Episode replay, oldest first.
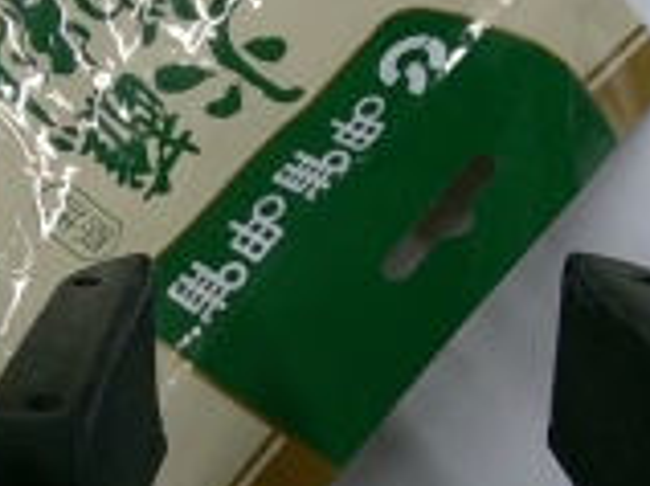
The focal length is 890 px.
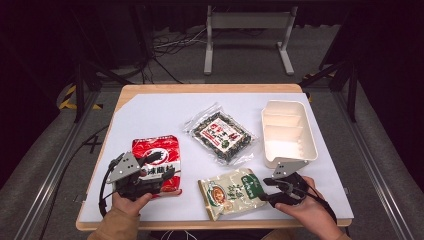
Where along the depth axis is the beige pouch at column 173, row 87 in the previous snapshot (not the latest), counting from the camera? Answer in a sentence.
The beige pouch at column 173, row 87 in the previous snapshot (not the latest) appears at a camera distance of 15.6 cm.
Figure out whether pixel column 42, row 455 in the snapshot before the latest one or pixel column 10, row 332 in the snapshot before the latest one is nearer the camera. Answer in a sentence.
Out of pixel column 10, row 332 in the snapshot before the latest one and pixel column 42, row 455 in the snapshot before the latest one, closest to the camera is pixel column 42, row 455 in the snapshot before the latest one.
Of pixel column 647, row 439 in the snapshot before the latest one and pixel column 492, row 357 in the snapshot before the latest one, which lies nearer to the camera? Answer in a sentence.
Of the two, pixel column 647, row 439 in the snapshot before the latest one and pixel column 492, row 357 in the snapshot before the latest one, the one nearest the camera is pixel column 647, row 439 in the snapshot before the latest one.
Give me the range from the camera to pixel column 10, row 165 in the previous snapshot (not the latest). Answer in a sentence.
Measured from the camera, pixel column 10, row 165 in the previous snapshot (not the latest) is 15.3 cm away.
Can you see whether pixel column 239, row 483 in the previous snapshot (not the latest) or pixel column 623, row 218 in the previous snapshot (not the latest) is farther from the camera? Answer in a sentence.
From the camera's viewpoint, the farther of pixel column 239, row 483 in the previous snapshot (not the latest) and pixel column 623, row 218 in the previous snapshot (not the latest) is pixel column 623, row 218 in the previous snapshot (not the latest).
